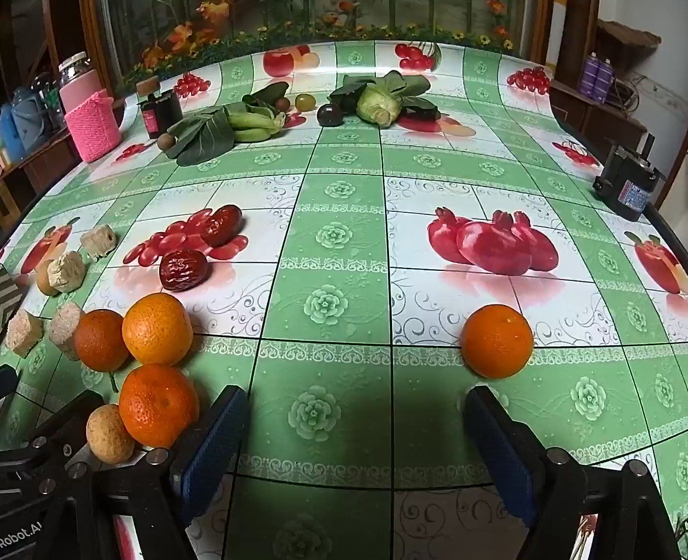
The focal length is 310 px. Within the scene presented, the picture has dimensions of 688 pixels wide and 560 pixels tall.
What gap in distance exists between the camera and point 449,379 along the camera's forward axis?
0.395ft

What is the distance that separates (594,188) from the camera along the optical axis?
22.2cm

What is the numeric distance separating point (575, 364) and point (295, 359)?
0.135 metres

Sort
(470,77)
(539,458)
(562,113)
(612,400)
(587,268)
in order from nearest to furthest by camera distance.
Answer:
(539,458), (612,400), (587,268), (470,77), (562,113)

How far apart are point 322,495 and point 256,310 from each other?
0.292 feet

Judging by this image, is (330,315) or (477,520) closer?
(477,520)

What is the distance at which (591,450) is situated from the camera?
0.089m

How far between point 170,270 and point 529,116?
49.9 centimetres

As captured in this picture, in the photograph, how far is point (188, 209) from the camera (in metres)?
0.212

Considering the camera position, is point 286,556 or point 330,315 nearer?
point 286,556

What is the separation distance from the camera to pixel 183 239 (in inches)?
7.39

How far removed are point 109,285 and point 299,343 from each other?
0.464ft

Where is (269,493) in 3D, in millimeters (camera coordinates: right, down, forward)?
(-27, 75, 91)

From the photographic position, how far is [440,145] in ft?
0.890

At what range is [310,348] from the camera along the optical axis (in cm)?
13.2

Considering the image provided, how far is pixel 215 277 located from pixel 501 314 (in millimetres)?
143

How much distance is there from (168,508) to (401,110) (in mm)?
364

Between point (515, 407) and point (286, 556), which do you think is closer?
point (286, 556)

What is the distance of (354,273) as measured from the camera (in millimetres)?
161

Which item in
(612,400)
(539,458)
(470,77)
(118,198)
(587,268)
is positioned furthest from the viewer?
(470,77)

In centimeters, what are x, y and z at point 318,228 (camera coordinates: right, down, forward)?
(-1.5, -3.1, 18.6)

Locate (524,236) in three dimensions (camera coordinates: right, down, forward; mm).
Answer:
(118, -31, 181)

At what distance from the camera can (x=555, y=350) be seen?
0.126m
